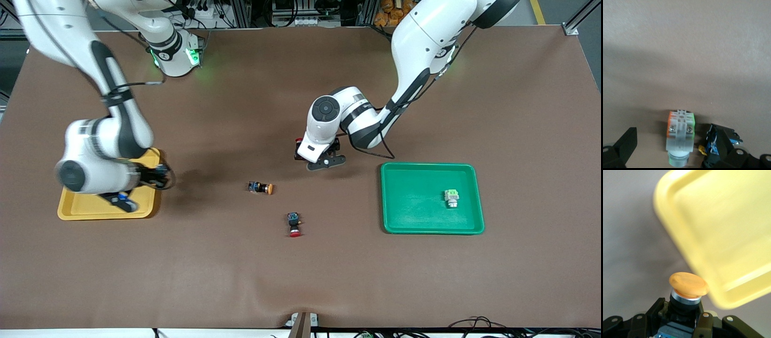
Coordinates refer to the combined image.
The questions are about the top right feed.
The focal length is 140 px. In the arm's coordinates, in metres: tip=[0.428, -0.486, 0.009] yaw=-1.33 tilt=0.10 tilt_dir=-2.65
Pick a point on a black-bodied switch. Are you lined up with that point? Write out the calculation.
Black-bodied switch: pixel (713, 135)
Going straight down, the gripper lands at: (677, 136)
Gap right in the picture ≈ 0.044 m
Gap up in the picture ≈ 0.002 m
Picture right, in the arm's axes = (cos(yaw), sin(yaw)) = (cos(-1.33), sin(-1.33)) = (0.238, -0.971)
Picture up, in the arm's axes = (-sin(yaw), cos(yaw)) = (0.971, 0.238)
Move = gap right × picture right + gap up × picture up = 0.044 × (0.238, -0.971) + 0.002 × (0.971, 0.238) = (0.012, -0.042) m
Goal = tip + move = (0.428, -0.486) + (0.012, -0.042) = (0.440, -0.528) m
Distance to move = √(0.012² + (-0.042)²) = 0.044 m
Lined up (within 0.02 m)? 0.044 ≥ 0.02, so no
